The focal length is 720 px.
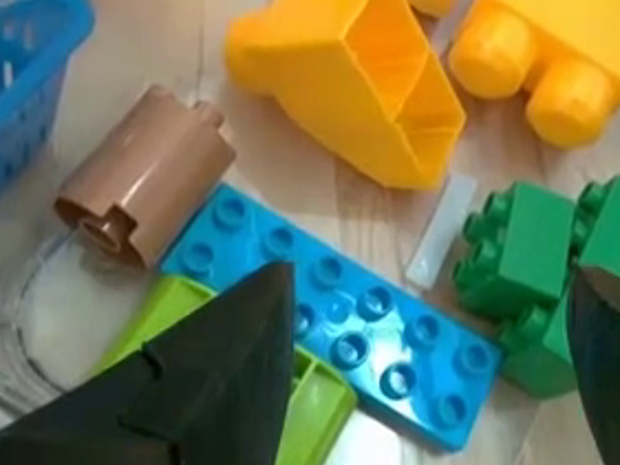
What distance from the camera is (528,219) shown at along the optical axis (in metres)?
0.203

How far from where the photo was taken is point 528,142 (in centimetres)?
25.6

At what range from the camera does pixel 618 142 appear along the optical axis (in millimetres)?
264

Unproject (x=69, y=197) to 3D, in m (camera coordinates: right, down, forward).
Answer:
(-0.060, -0.009, 0.184)

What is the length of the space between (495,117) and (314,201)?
0.079 m

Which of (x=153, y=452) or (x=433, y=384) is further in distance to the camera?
(x=433, y=384)

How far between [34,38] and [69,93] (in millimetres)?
45

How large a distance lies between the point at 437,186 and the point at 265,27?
8.0 cm

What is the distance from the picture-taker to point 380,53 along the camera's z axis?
20.5 centimetres

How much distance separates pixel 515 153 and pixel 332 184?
0.070m

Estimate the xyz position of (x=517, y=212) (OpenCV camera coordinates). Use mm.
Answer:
(60, -6, 203)

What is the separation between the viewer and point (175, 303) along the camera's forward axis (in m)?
0.188

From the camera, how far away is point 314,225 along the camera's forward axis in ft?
0.745

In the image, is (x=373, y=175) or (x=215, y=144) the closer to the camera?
(x=215, y=144)

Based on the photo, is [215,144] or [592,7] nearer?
[215,144]

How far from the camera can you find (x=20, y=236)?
20.8 centimetres

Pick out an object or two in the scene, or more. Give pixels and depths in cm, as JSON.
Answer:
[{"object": "long blue plate", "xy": [332, 318], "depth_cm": 20.3}, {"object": "green brick", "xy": [546, 276], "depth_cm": 19.7}]

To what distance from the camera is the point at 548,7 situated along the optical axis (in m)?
0.234
